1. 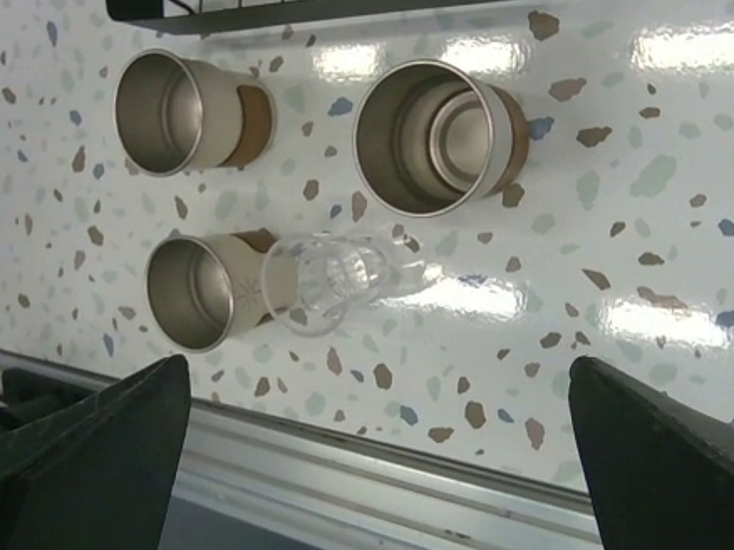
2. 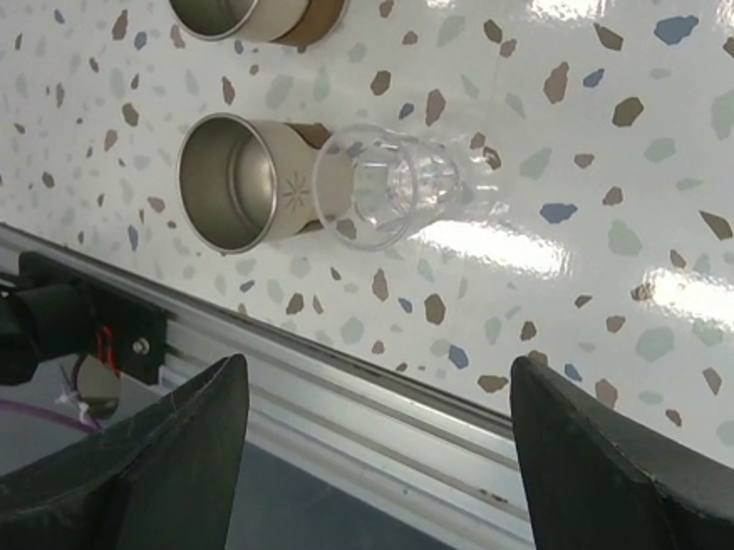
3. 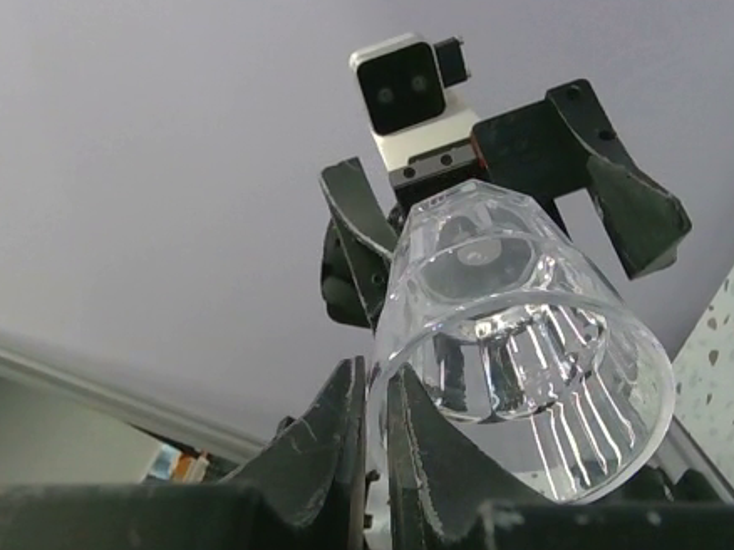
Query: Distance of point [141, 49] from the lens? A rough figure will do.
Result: 28 inches.
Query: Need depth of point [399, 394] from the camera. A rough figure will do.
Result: 5 inches.
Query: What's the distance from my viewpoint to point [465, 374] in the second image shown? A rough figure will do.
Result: 16 inches.
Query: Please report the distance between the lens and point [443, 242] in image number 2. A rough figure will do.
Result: 16 inches.
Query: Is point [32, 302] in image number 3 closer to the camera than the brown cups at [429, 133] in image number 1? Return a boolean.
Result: False
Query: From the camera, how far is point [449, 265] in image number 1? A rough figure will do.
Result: 17 inches.
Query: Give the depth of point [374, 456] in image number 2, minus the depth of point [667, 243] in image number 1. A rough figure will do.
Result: 3 inches.
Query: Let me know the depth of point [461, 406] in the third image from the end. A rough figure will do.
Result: 17 inches.
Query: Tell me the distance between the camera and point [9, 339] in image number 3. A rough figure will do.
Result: 33 inches.
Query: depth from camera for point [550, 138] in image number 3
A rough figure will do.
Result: 13 inches.
